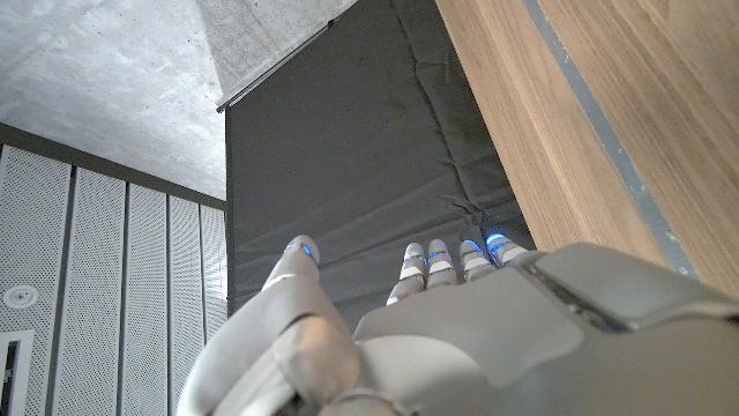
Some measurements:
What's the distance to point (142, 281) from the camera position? about 125.3 cm
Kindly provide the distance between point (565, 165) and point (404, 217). about 37.5 cm
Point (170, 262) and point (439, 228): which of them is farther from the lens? point (170, 262)
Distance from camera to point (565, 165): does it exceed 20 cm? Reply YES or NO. YES
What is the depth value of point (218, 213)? about 179.5 cm
